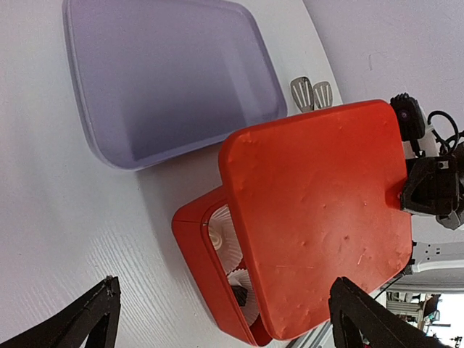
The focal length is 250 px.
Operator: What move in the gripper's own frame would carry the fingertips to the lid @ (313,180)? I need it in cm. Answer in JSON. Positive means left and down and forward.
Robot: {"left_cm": -6.6, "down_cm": -0.5, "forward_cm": 9.4}
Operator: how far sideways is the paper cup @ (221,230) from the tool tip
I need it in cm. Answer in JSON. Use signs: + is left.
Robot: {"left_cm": 0.4}
